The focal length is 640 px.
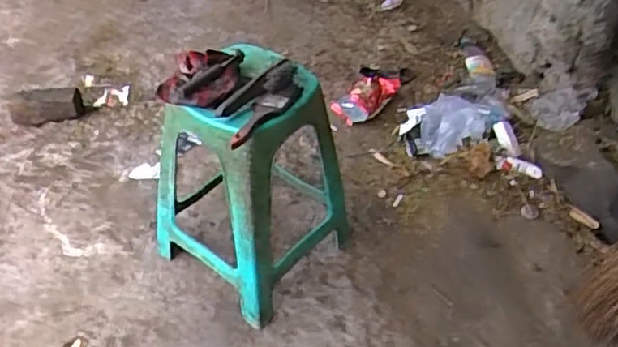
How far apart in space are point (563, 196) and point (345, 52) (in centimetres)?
85.6

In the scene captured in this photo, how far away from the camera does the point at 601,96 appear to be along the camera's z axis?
1.723 metres

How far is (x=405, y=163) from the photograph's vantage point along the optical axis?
167.7 cm

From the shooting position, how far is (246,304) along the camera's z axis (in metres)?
1.315

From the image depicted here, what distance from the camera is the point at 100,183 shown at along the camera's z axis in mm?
1668

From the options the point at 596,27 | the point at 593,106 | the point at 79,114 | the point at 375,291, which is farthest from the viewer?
the point at 79,114

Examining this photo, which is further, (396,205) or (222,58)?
(396,205)

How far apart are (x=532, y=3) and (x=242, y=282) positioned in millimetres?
1148

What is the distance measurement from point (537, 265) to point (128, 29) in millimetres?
1532

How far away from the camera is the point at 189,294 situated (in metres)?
1.403

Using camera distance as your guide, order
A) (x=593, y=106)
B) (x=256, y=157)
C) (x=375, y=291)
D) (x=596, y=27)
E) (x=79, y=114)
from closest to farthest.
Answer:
(x=256, y=157), (x=375, y=291), (x=596, y=27), (x=593, y=106), (x=79, y=114)

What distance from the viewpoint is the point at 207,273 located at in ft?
4.728

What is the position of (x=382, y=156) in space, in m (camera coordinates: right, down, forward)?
(0.196, -0.047, 1.712)

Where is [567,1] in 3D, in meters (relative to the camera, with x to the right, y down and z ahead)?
(0.648, -0.432, 1.607)

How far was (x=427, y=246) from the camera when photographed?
1.480 meters

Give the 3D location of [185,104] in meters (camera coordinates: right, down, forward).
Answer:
(-0.219, -0.121, 1.133)

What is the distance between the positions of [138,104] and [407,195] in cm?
82.7

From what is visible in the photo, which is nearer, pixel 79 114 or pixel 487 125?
pixel 487 125

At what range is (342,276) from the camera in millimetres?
1434

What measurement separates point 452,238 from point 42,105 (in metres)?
1.300

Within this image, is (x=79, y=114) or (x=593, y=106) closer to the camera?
(x=593, y=106)

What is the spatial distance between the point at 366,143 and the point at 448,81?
15.29 inches

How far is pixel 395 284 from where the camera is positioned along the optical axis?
1.409 m
